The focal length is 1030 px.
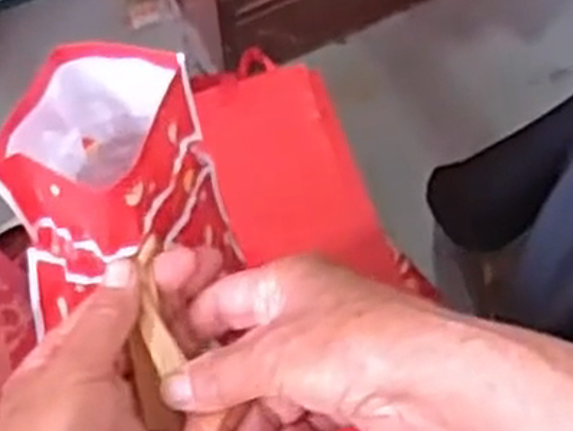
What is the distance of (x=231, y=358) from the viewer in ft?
1.307

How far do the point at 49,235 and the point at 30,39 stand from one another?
0.495 metres

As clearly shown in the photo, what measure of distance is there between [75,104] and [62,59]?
0.024m

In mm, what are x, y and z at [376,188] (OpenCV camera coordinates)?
(76, -24, 874)

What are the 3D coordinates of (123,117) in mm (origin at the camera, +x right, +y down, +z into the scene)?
(-80, -48, 499)

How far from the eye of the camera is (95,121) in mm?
498

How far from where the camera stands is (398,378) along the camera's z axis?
355mm

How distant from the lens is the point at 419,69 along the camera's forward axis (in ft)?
2.991

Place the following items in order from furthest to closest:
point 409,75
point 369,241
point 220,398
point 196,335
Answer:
point 409,75
point 369,241
point 196,335
point 220,398

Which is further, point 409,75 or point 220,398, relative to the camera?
point 409,75

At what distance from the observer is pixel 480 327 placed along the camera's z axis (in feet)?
1.154

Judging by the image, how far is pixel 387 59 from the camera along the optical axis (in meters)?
0.909

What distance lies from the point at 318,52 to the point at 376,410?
0.561 meters

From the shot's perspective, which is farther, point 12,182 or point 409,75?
point 409,75

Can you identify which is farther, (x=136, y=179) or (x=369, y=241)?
(x=369, y=241)

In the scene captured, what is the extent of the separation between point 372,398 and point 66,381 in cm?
11.2

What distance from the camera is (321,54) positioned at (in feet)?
2.930

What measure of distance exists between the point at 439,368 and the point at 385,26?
61.4 centimetres

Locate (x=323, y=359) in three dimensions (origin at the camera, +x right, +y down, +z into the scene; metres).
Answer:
(0.013, 0.050, 0.369)

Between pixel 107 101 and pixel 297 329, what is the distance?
0.174 metres

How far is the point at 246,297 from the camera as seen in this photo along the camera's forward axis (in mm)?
425

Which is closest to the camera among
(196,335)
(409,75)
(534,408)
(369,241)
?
(534,408)

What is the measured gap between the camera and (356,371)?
36.0 centimetres
